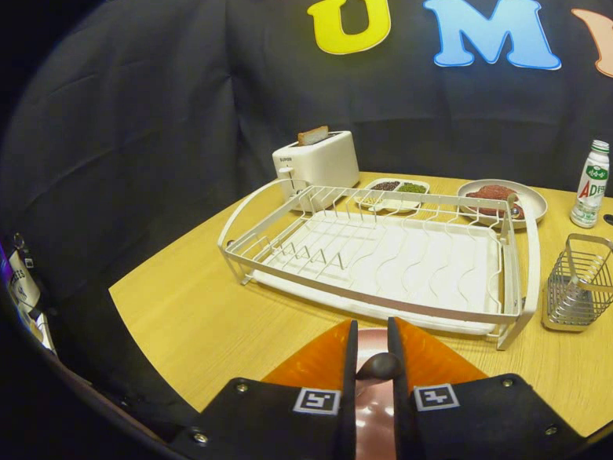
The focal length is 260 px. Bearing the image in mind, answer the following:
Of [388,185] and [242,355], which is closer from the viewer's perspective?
[242,355]

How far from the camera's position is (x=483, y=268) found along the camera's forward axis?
0.293 meters

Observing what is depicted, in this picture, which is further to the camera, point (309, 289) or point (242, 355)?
point (309, 289)

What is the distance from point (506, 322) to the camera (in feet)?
0.534

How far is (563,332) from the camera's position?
156mm

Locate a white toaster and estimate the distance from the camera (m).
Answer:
(320, 160), 0.540 m

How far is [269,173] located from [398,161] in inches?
21.32

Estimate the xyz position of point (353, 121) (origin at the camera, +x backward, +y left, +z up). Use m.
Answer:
(-0.724, -0.131, 0.387)

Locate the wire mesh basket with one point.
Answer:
[583,282]

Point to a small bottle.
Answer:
(591, 184)

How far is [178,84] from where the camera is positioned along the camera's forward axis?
0.727m

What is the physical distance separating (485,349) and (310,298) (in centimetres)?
22.9

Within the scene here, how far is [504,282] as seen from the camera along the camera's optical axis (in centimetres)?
26.3

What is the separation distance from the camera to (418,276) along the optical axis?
1.052 feet

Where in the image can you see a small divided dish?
(396, 191)

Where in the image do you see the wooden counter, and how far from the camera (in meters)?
(199, 320), 0.360 meters

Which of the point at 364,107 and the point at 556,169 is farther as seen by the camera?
the point at 364,107

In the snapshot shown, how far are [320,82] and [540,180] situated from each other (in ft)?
2.458

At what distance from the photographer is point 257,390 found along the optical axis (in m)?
0.072

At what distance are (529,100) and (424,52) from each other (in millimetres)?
316

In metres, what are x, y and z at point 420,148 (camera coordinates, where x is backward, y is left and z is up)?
(-0.646, -0.314, 0.269)

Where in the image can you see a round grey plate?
(532, 206)

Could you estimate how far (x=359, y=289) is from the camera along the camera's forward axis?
329mm
